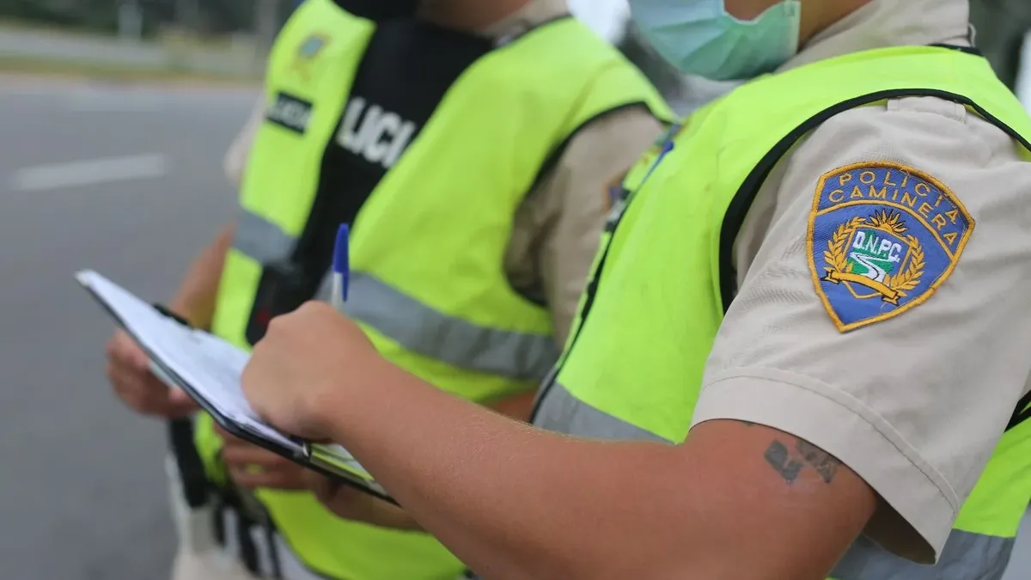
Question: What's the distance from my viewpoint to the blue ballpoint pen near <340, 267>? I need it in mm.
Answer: 974 mm or so.

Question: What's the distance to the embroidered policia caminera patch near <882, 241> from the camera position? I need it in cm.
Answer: 67.8 cm.

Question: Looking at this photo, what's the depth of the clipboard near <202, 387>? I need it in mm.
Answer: Maybe 892 mm.

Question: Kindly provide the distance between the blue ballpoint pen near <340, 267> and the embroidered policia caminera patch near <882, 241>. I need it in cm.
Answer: Close to 41.4 cm.

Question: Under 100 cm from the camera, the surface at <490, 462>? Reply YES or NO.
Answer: YES

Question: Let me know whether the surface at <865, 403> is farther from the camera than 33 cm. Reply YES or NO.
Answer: YES

